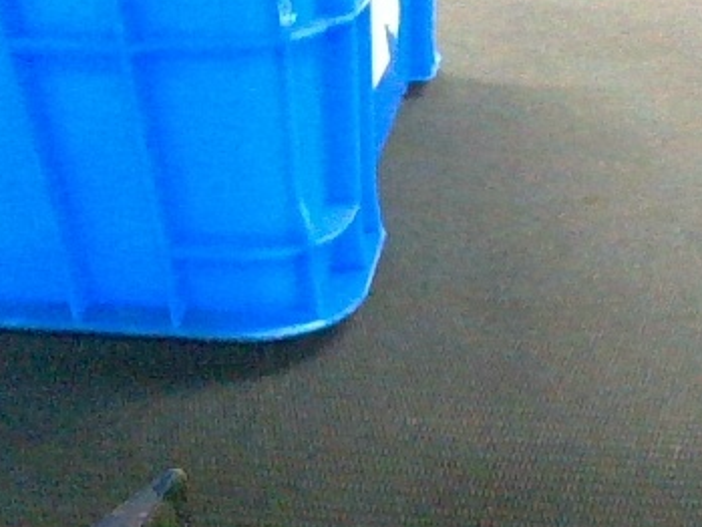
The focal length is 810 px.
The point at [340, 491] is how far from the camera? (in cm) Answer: Around 21 cm
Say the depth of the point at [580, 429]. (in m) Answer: Around 0.22 m
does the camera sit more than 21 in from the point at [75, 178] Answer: No
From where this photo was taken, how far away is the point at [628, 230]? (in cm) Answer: Around 32 cm
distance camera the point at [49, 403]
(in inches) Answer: Around 9 in
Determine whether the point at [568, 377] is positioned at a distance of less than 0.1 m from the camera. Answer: No
